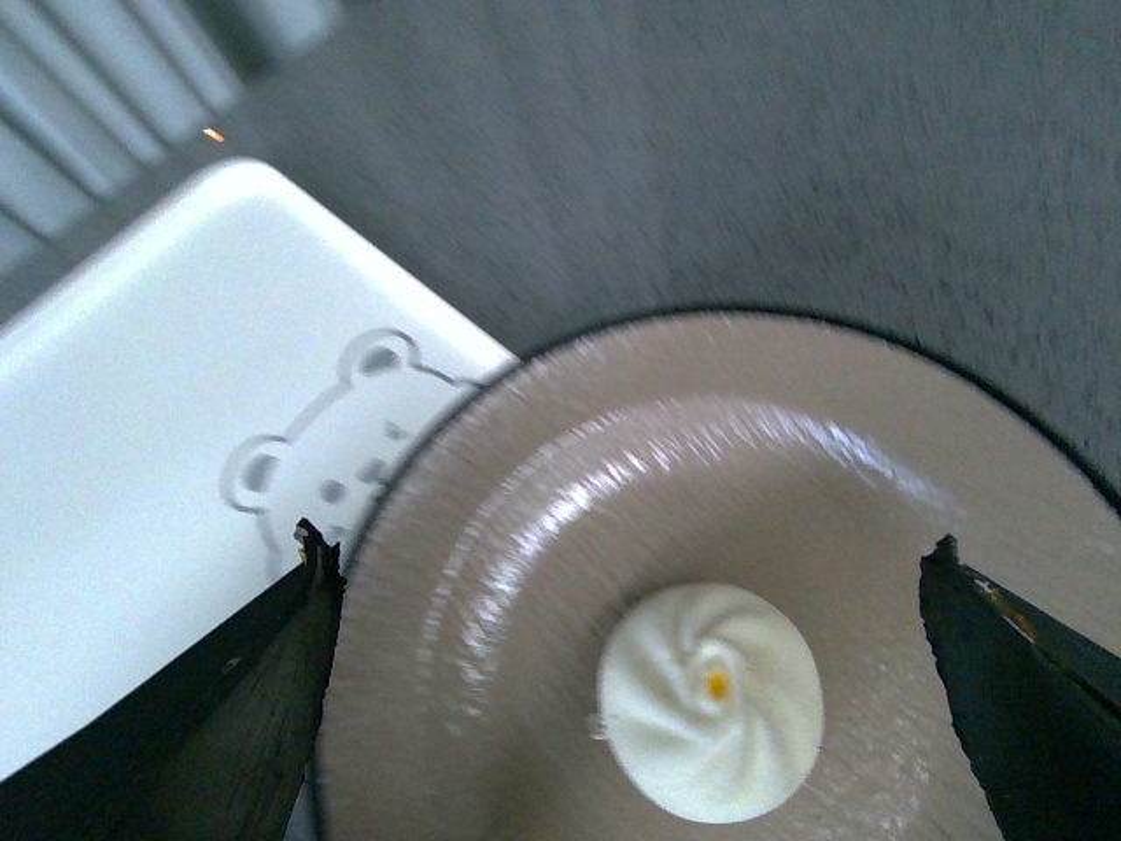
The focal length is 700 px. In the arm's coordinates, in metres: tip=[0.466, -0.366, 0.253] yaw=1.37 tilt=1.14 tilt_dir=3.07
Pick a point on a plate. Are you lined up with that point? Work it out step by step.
Plate: at (780, 456)
Where the gripper would land, going straight down: (681, 719)
Offset right in the image ≈ 0.036 m
Offset up in the image ≈ 0.071 m
Image right, in the arm's axes = (cos(yaw), sin(yaw)) = (cos(1.37), sin(1.37)) = (0.199, 0.980)
Image up, in the arm's axes = (-sin(yaw), cos(yaw)) = (-0.980, 0.199)
Move = offset right × image right + offset up × image up = 0.036 × (0.199, 0.980) + 0.071 × (-0.980, 0.199) = (-0.062, 0.049) m
New position = tip + move = (0.466, -0.366) + (-0.062, 0.049) = (0.404, -0.317) m
Distance to move = √((-0.062)² + 0.049²) = 0.079 m
Lined up (within 0.02 m)? 0.079 ≥ 0.02, so no
